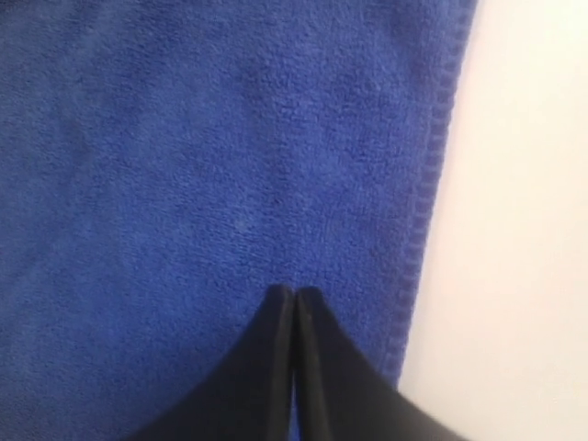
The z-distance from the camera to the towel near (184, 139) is 142mm.
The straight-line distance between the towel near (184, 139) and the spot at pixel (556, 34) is 115mm.
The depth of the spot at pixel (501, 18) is 135mm.
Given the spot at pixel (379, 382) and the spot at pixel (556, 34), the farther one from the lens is the spot at pixel (556, 34).
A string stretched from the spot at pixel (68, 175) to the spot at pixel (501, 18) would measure 142mm.
